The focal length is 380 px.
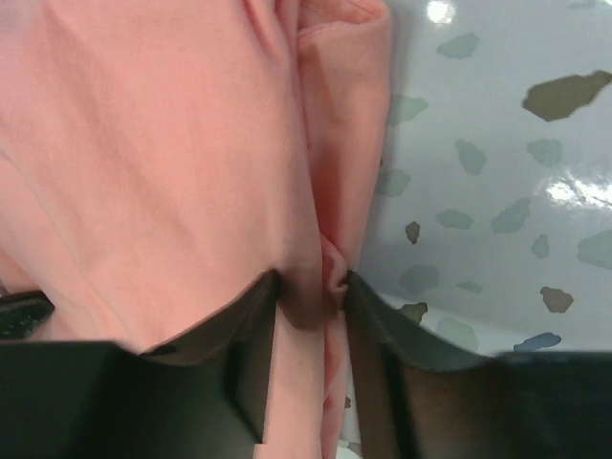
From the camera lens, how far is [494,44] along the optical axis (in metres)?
0.100

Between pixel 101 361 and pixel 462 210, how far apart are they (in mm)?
115

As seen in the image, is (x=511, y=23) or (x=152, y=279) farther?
(x=152, y=279)

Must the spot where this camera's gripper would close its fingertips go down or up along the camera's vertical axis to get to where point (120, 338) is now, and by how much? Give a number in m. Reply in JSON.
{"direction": "down", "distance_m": 0.037}

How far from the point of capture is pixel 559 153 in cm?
10.6

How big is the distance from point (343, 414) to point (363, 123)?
134mm

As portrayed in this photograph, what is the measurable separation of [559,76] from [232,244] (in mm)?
116

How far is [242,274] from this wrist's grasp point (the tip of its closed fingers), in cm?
2.7

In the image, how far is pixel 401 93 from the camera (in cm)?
11.5

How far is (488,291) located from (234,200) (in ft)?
0.316

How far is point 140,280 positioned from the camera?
17.4cm

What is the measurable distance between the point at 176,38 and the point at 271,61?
36 mm

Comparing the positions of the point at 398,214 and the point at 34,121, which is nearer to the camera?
the point at 398,214

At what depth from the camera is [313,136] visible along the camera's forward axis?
123 mm

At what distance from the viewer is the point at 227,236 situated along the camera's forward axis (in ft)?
0.476

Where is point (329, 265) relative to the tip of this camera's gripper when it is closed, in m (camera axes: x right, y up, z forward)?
(0.007, 0.007, -0.015)

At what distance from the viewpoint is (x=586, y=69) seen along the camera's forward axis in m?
0.095

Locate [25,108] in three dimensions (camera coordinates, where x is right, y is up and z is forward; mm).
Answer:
(-121, 53, 156)

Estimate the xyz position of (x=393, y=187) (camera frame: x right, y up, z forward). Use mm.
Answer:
(27, 16, 130)

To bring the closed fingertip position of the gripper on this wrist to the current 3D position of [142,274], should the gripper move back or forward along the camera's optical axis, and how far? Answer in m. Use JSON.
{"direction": "forward", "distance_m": 0.023}

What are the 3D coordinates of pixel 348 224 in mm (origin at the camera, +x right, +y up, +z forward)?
(12, 4, 130)

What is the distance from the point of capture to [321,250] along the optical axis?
0.432ft

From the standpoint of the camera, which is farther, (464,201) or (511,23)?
(464,201)

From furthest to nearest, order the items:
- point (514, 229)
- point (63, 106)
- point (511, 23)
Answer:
point (63, 106) → point (514, 229) → point (511, 23)

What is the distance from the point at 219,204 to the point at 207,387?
10.1 centimetres

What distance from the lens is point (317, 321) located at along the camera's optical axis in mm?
142

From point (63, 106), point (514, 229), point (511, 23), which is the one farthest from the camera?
point (63, 106)
